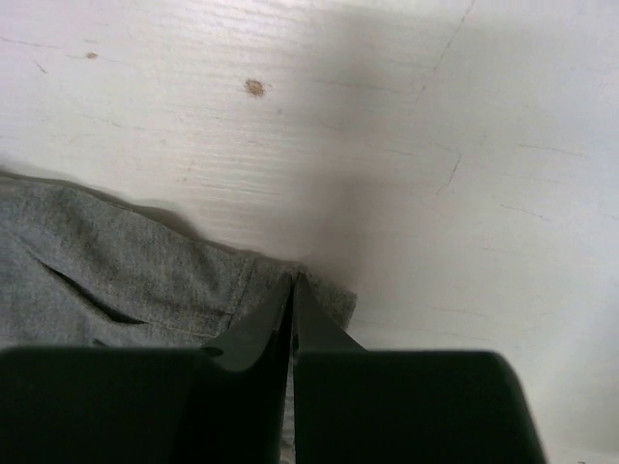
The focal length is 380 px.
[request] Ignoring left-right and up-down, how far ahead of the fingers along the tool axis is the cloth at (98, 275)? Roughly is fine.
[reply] 6 millimeters
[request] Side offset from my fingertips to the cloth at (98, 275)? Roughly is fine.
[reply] 83 millimeters to the left
